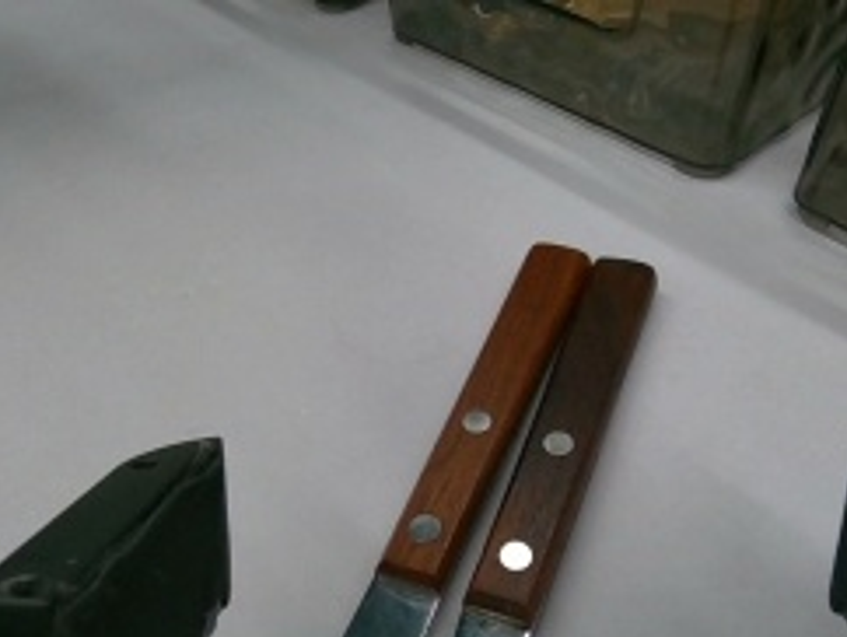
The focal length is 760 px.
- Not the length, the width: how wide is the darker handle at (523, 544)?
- ~0.013 m
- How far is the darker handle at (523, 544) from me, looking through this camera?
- ~0.137 m
